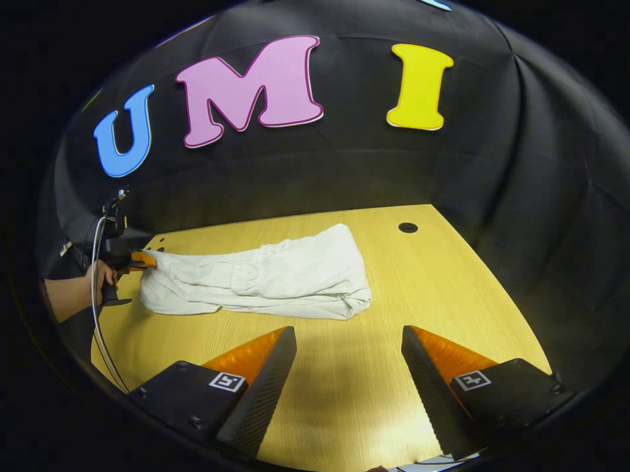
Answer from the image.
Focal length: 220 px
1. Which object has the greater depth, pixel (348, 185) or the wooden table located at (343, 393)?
pixel (348, 185)
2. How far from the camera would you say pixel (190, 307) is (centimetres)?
approximately 40.4 centimetres
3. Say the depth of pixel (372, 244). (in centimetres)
approximately 51.8 centimetres
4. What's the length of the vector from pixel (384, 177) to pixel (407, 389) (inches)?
approximately 23.0 inches
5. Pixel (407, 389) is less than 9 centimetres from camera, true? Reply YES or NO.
NO
